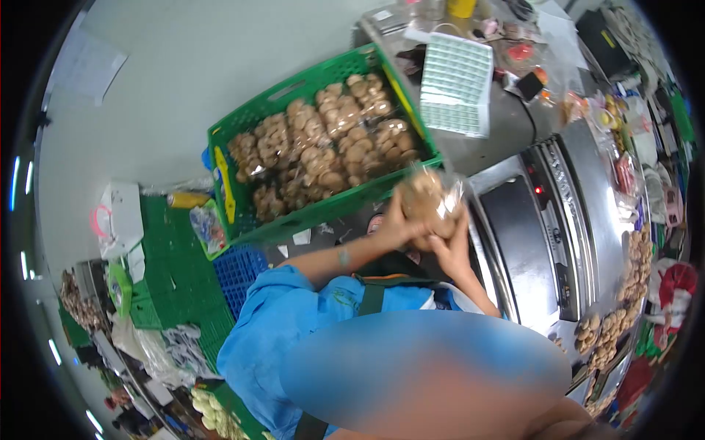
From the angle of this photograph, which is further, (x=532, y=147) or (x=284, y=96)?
(x=284, y=96)

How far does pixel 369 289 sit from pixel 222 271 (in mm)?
1655

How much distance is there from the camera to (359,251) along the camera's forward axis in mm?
380

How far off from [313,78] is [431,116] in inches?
14.75

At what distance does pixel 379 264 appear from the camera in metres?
0.55

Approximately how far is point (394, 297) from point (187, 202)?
154.3 cm

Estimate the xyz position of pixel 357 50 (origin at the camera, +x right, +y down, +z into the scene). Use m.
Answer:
(-0.007, -0.463, 0.522)

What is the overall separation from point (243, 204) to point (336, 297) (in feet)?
2.03

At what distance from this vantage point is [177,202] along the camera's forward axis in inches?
44.31

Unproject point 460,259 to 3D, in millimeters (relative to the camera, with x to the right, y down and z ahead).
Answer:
(169, 79, 351)

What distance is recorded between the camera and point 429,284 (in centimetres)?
30.4

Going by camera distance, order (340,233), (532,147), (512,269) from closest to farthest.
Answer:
(532,147) → (512,269) → (340,233)

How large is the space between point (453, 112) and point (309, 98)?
18.30 inches

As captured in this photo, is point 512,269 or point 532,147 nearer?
point 532,147

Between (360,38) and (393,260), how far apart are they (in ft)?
2.60

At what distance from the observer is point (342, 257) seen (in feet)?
1.25

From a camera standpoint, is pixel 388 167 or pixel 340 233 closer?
pixel 388 167

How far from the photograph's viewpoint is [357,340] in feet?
0.59

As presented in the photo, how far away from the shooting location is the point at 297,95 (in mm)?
652

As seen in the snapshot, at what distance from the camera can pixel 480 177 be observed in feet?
1.51

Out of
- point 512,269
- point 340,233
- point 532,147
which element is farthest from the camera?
point 340,233

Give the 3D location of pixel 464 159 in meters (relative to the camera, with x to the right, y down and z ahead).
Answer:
(0.284, -0.145, 0.556)

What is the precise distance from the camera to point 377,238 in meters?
0.38
